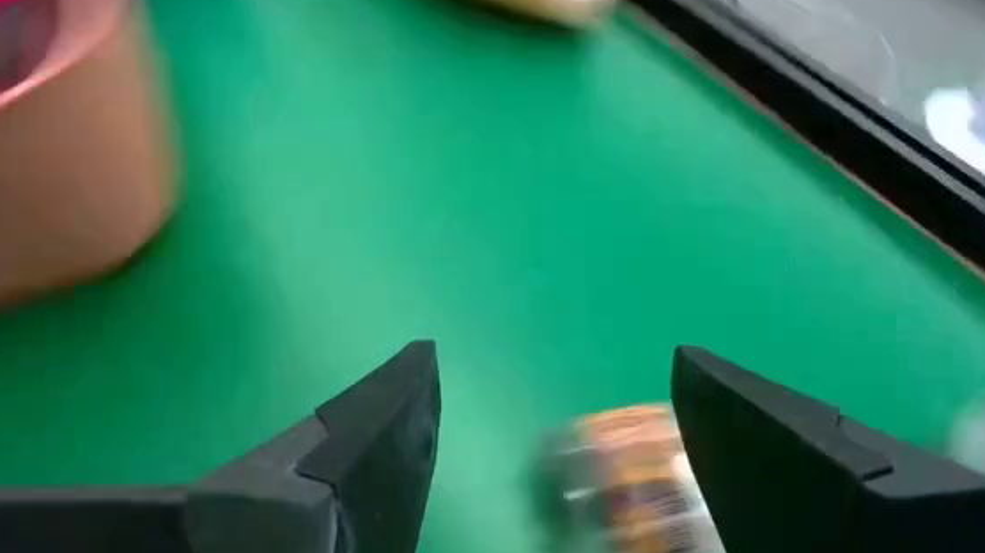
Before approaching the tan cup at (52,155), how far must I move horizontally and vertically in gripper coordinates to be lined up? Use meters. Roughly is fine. Shift 0.12 m to the left and 0.03 m up.
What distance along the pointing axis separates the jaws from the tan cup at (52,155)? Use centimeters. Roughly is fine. Around 4 cm to go.
